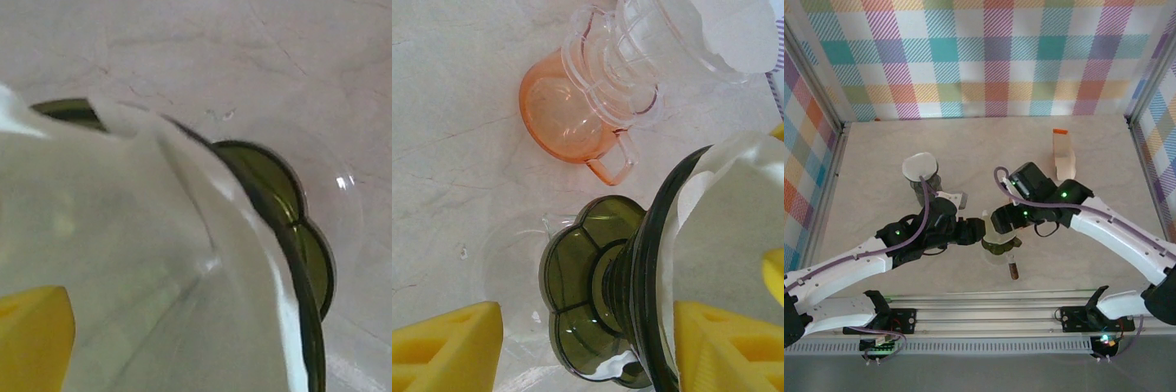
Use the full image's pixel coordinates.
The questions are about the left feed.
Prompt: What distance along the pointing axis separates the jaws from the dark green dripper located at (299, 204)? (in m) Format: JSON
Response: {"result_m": 0.067}

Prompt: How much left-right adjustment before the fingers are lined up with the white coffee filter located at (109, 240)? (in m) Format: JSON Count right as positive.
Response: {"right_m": -0.038}

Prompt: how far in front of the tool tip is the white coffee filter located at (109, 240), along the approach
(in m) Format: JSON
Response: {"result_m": 0.031}

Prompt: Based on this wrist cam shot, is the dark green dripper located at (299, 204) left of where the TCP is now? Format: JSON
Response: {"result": false}

